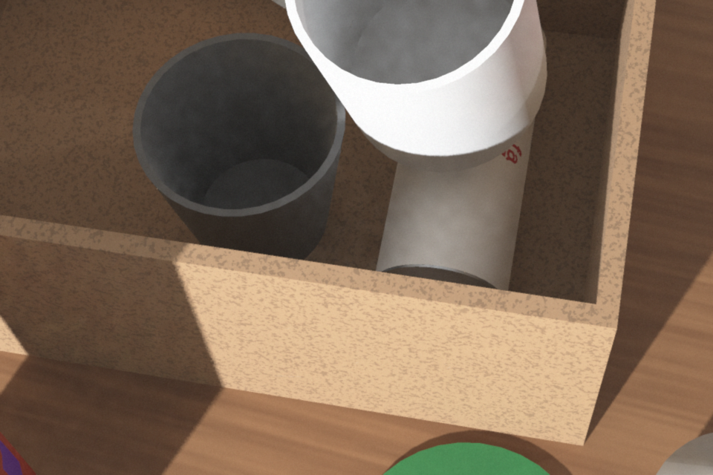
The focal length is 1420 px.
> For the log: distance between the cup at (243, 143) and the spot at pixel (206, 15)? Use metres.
Looks like 0.083 m.
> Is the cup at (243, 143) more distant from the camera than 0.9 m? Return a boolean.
false
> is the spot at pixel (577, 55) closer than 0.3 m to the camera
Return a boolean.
false
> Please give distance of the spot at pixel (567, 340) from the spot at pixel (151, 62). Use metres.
approx 0.270 m
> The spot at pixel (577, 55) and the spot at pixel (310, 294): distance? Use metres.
It's about 0.224 m.
